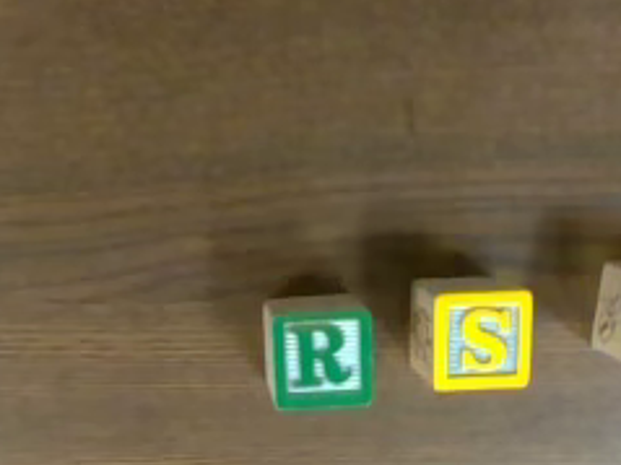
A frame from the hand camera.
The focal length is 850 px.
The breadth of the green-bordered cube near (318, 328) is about 0.032 metres.
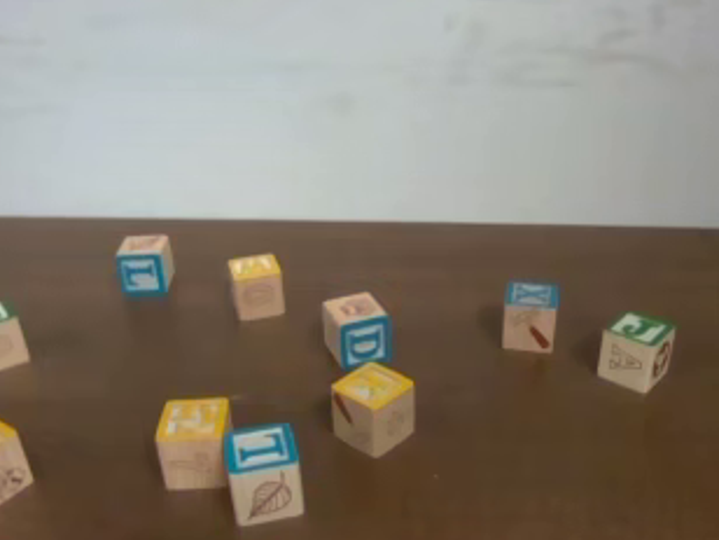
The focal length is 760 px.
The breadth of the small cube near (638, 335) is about 0.036 metres.
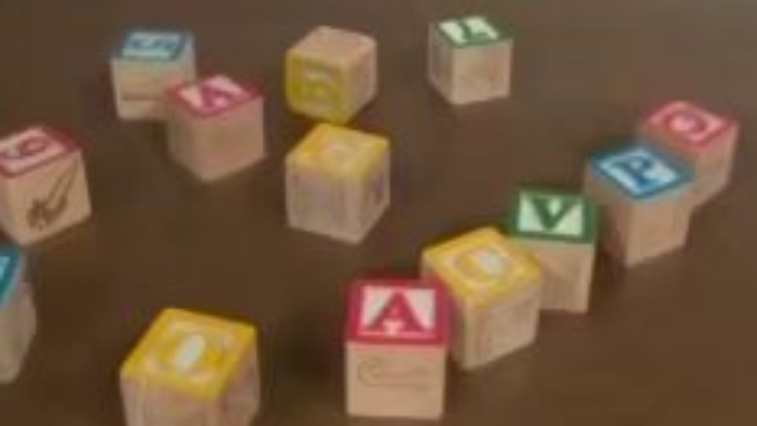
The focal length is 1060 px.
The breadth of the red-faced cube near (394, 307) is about 0.030 metres.
